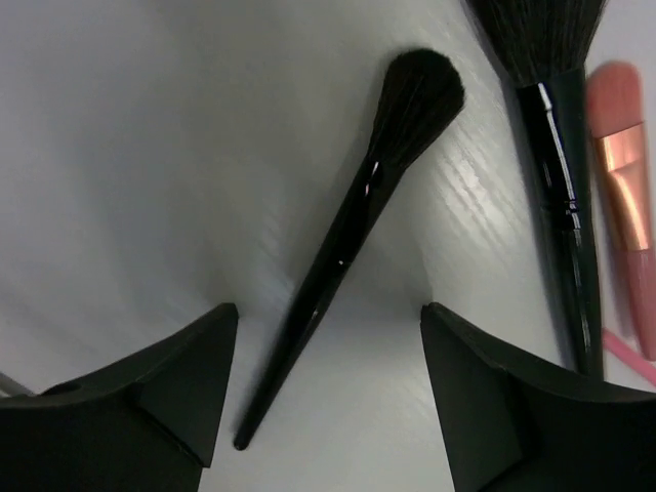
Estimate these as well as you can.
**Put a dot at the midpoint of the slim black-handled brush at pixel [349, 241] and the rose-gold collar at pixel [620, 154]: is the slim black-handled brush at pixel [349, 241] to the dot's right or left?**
Left

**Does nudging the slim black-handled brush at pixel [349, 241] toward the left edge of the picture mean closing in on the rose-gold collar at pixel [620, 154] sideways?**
No

